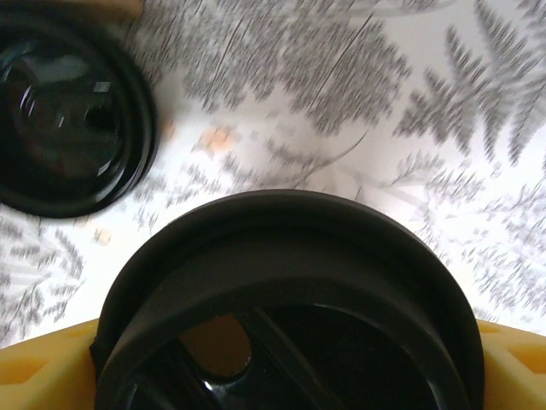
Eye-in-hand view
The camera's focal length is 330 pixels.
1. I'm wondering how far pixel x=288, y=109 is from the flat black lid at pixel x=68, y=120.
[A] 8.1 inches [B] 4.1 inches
B
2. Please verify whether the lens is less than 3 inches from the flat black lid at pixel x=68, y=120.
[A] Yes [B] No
B
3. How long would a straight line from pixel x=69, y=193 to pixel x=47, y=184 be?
0.5 inches
